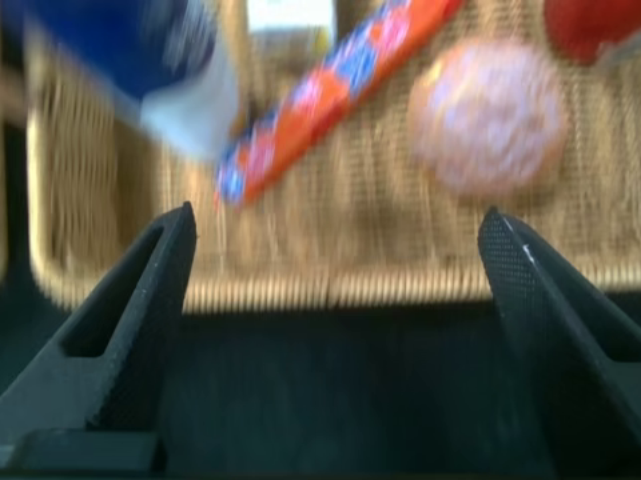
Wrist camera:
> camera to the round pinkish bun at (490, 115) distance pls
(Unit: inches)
7in
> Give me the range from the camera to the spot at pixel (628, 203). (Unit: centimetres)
24cm
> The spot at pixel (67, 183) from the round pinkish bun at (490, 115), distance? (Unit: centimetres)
20cm
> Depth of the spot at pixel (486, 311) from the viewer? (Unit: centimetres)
24cm
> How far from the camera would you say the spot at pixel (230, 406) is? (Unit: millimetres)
250mm
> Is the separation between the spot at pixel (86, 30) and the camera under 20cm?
yes
